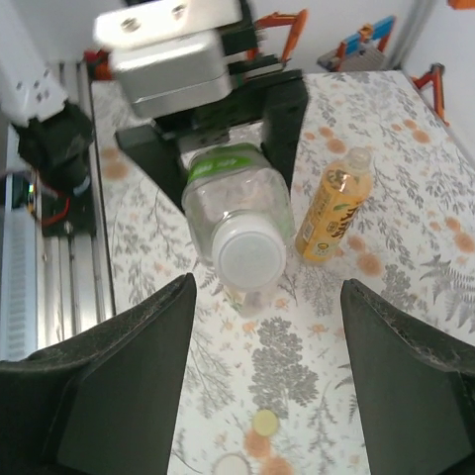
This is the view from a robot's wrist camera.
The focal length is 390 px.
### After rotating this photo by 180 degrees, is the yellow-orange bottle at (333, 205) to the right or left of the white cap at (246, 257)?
left

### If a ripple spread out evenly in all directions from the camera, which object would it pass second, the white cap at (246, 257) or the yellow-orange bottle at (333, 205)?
the yellow-orange bottle

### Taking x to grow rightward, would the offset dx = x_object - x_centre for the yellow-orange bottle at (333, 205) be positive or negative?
positive

